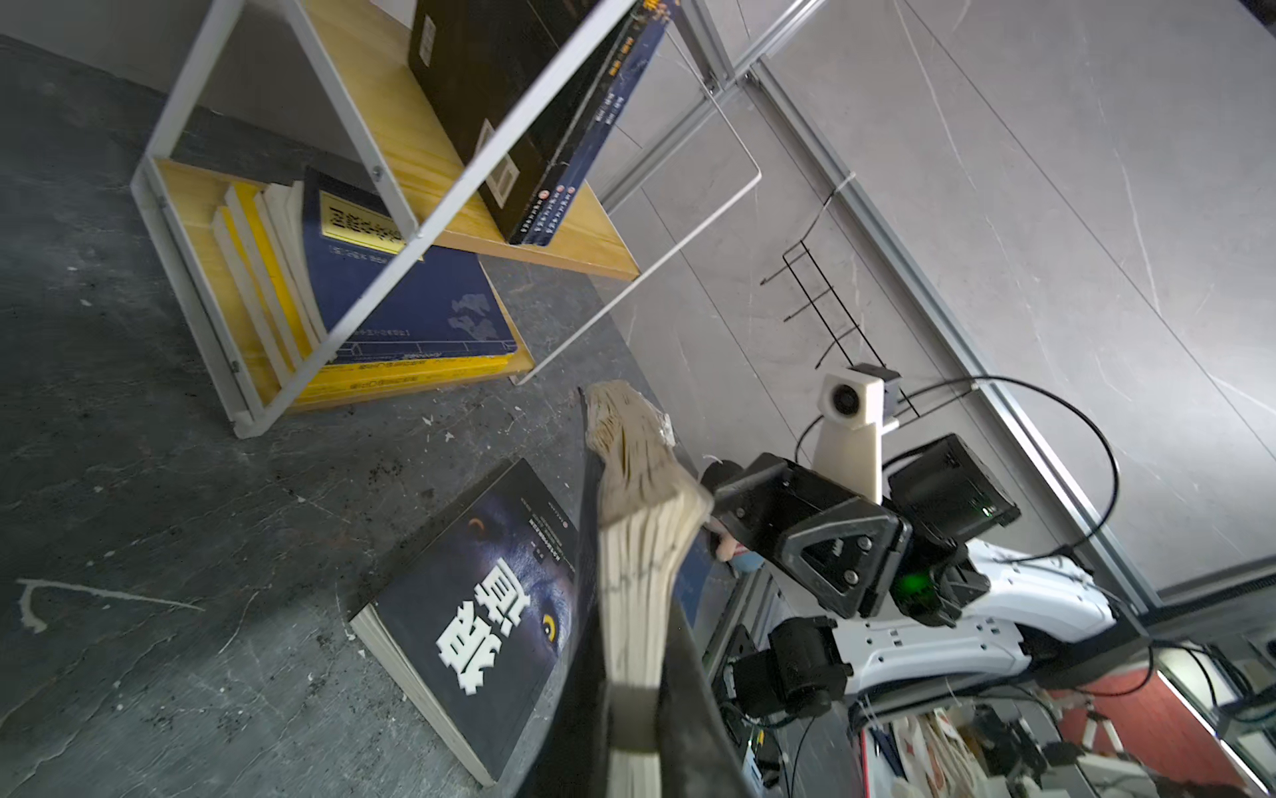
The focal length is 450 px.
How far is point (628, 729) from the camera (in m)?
0.067
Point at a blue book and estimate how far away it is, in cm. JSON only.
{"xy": [440, 317], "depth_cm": 39.4}
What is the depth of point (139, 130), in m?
0.356
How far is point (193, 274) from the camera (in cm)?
30.7
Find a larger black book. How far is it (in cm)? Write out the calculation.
Location: (467, 627)
Endpoints: (429, 545), (550, 672)
Apparent span = √((550 - 429)² + (672 - 545)²) = 175 px
Real span ≈ 14.2 cm
Distance from the camera = focal length · real span / apparent span = 450 · 14.2 / 175 = 36.5 cm
